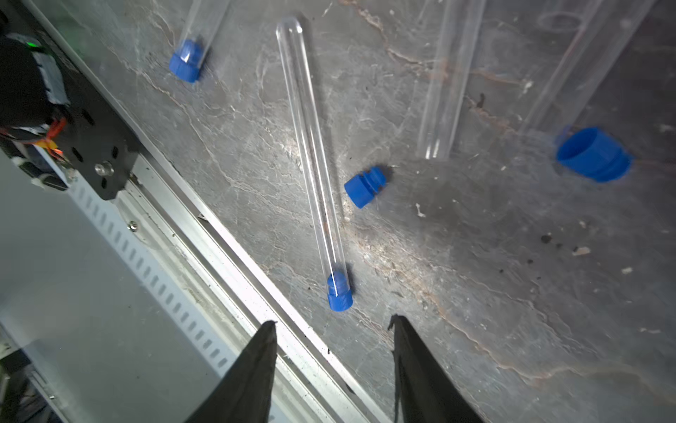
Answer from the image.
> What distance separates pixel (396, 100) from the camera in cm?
12.5
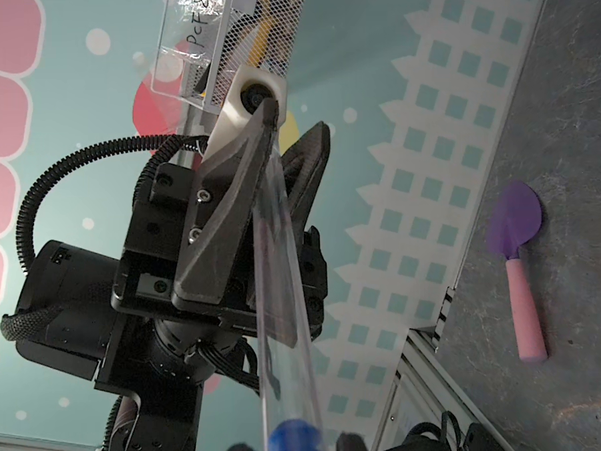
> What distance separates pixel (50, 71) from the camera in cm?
58.5
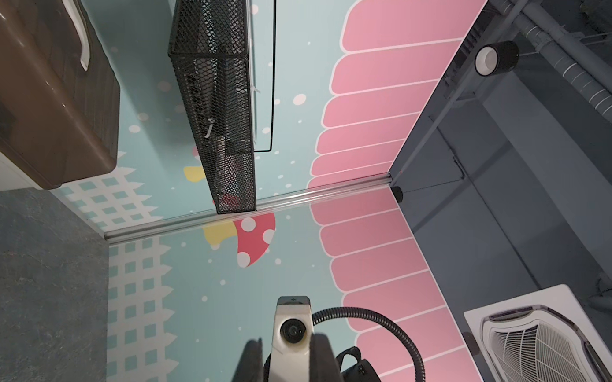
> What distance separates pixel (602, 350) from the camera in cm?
164.2
